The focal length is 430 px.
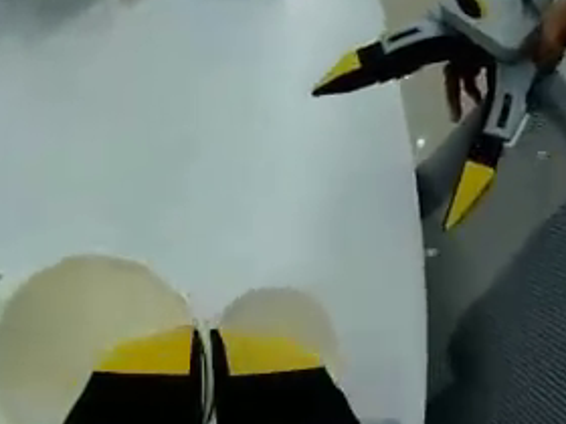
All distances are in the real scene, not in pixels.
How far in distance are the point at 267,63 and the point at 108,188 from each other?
269 mm

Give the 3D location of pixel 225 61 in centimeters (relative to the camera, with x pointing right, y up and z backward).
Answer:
(-7.4, 19.9, -53.9)

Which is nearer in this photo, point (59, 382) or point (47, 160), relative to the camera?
point (59, 382)

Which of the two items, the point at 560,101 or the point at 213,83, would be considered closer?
the point at 560,101

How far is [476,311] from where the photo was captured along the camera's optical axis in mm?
336

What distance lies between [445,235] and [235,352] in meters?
0.339

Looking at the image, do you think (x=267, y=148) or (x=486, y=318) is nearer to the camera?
(x=486, y=318)

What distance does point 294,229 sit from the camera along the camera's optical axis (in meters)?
0.391

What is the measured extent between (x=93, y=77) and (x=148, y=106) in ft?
0.372

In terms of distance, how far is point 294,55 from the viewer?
548 mm

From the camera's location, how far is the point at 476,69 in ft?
1.115

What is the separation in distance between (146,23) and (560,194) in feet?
2.024

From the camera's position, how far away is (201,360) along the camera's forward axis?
0.337ft

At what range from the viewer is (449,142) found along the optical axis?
40.6cm

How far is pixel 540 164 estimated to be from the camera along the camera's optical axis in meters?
0.311

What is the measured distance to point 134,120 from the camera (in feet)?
1.547

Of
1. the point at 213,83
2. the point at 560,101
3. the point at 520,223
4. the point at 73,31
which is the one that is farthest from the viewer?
the point at 73,31

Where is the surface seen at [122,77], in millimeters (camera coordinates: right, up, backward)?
(-213, 177, -521)

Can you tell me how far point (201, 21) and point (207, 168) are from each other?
1.008 feet

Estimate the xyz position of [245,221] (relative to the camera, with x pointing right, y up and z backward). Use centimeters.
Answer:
(-3.4, -0.8, -39.6)

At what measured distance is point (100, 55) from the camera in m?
0.555

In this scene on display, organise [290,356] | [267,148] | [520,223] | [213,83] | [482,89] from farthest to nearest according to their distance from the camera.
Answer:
[213,83] → [267,148] → [482,89] → [520,223] → [290,356]

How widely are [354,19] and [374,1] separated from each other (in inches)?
3.10
